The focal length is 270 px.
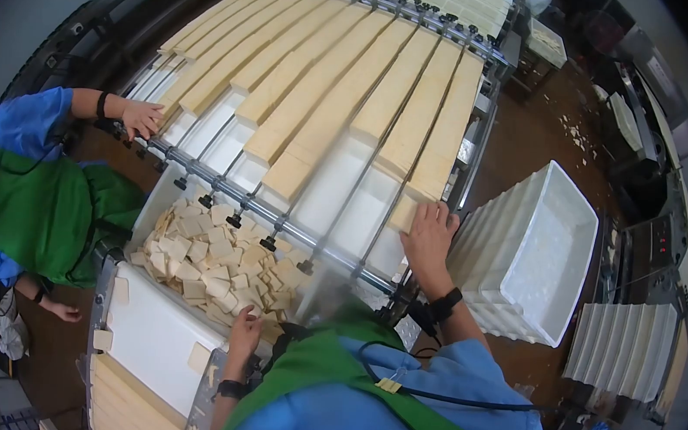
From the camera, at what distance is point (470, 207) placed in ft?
5.672

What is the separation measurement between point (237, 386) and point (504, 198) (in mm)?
1417

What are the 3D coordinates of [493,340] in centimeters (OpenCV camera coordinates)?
(125.4, 100.4, 177.8)

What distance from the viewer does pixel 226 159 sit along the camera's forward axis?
62.3cm

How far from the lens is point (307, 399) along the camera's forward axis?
0.237 m

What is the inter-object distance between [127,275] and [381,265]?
693 mm

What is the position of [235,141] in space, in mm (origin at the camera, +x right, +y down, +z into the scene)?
(-279, -196, 641)

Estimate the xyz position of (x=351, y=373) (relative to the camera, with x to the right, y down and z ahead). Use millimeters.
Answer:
(11, 179, 266)

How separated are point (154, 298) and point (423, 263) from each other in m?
0.661

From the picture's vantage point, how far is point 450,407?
18.1 centimetres

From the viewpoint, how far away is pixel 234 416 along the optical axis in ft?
0.783

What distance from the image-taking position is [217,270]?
2.523ft

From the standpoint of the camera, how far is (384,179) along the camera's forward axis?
0.629 meters

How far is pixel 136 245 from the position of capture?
0.711 m

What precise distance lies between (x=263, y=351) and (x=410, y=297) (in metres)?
0.469

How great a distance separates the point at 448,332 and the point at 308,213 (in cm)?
37.1

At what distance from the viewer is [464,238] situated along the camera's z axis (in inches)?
56.36
